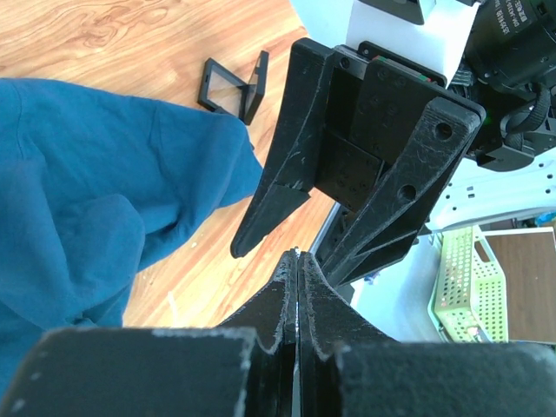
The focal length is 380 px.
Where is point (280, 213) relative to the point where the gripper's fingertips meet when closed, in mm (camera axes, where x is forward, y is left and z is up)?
(73, 6, 16)

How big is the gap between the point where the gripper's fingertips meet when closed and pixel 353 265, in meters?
0.069

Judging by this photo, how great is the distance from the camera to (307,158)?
0.217 m

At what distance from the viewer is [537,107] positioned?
0.239m

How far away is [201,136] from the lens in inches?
15.10

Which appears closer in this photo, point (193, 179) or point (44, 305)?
point (44, 305)

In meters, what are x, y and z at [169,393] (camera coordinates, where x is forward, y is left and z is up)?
(0.030, 0.009, -0.015)

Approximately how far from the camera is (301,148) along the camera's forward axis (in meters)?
0.205

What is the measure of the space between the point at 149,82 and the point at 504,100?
353 millimetres

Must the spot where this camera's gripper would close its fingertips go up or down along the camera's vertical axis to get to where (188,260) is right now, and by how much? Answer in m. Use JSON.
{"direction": "down", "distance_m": 0.036}

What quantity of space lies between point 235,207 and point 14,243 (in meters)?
0.255

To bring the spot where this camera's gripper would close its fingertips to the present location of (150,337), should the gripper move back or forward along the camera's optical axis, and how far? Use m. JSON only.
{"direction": "back", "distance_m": 0.115}

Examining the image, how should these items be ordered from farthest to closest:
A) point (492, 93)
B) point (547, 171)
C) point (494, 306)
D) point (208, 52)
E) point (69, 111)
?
point (494, 306)
point (208, 52)
point (547, 171)
point (69, 111)
point (492, 93)

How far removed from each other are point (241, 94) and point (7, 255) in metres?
0.363

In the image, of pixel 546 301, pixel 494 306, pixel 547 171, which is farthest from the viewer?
pixel 546 301

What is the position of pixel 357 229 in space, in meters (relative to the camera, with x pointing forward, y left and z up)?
(0.183, -0.039, -0.011)

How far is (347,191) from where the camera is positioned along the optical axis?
0.763ft

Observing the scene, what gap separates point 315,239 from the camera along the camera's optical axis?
1.879ft

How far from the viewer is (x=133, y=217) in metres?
0.280

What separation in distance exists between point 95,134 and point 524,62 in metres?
0.339

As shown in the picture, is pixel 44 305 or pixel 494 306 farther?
pixel 494 306

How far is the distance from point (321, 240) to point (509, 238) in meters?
3.604

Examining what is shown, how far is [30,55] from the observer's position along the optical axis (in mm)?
345

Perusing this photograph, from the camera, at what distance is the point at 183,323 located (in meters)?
0.386

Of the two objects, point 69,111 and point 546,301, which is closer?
point 69,111

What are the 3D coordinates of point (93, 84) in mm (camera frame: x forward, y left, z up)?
(379, 181, 122)

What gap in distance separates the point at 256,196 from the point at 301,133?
0.134ft
